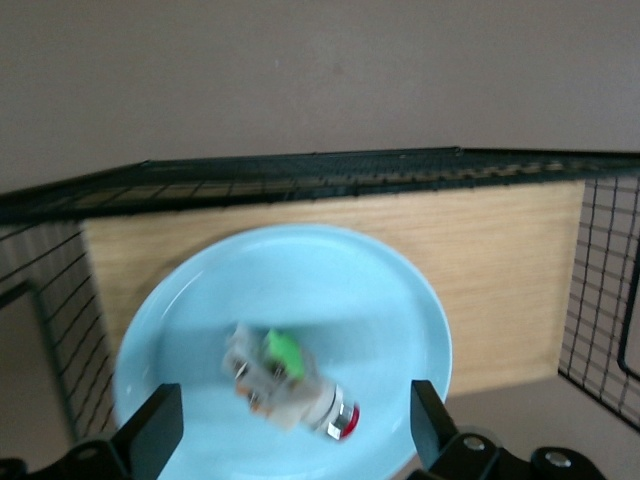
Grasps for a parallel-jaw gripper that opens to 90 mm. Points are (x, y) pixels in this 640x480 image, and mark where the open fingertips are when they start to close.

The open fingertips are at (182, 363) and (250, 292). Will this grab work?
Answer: No

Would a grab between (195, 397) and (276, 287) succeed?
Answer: No

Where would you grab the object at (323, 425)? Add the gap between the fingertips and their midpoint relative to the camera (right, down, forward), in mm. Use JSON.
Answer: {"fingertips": [[258, 428], [338, 342]], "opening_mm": 68, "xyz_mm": [-14, 81, 221]}

